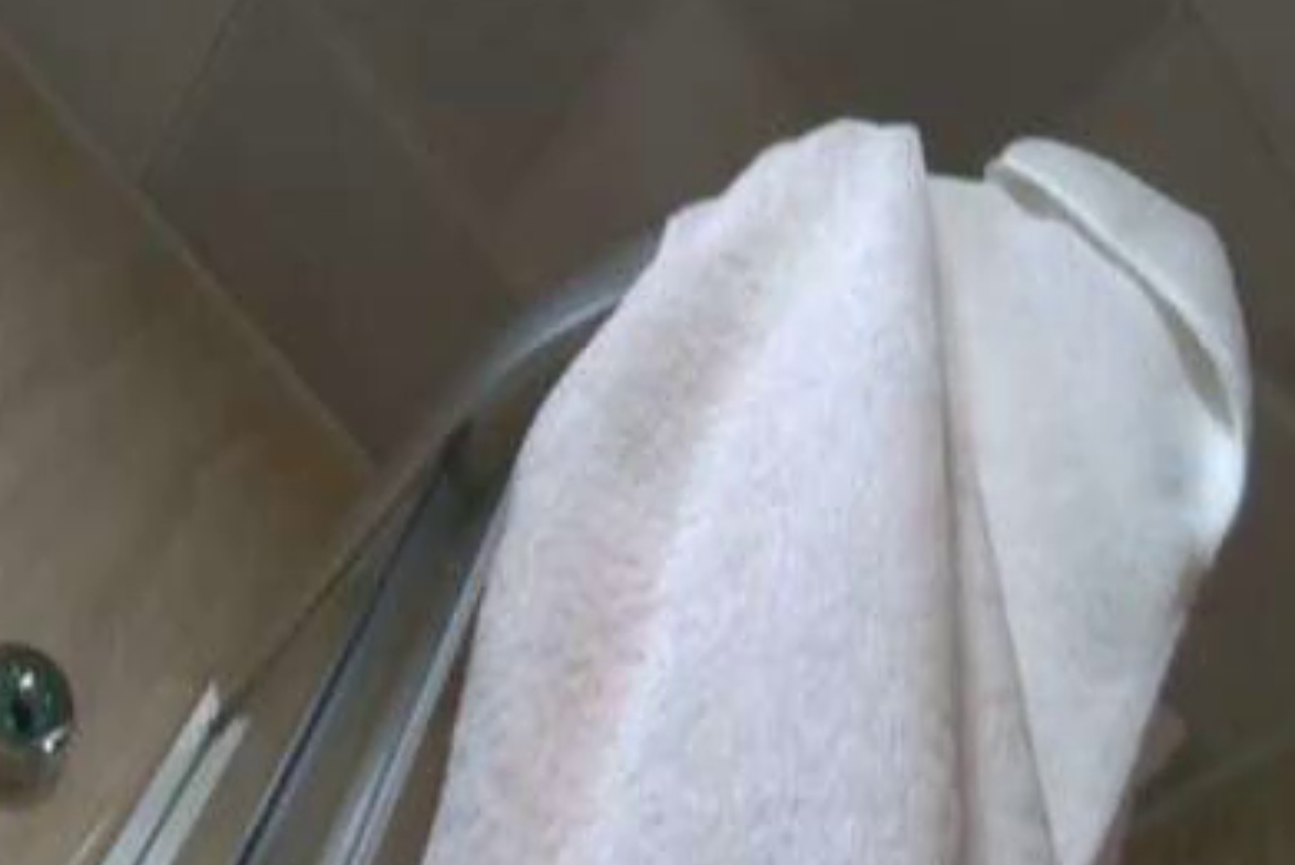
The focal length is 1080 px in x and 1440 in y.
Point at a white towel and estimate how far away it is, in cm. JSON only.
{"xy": [872, 508], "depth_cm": 32.9}
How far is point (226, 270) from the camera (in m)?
1.20
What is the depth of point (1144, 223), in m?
0.58
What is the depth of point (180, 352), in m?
1.15
